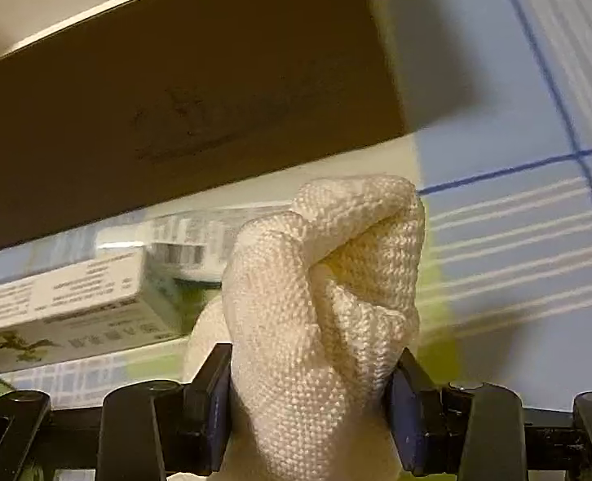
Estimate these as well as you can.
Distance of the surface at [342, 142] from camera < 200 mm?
No.
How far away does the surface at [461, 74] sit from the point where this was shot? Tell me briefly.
Roughly 311 mm from the viewpoint.
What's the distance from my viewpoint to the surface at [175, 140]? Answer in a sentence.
It's roughly 288 mm from the lens.
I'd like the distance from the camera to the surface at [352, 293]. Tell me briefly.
125 mm or so.
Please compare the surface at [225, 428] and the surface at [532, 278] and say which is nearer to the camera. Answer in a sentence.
Pretty sure it's the surface at [225, 428].
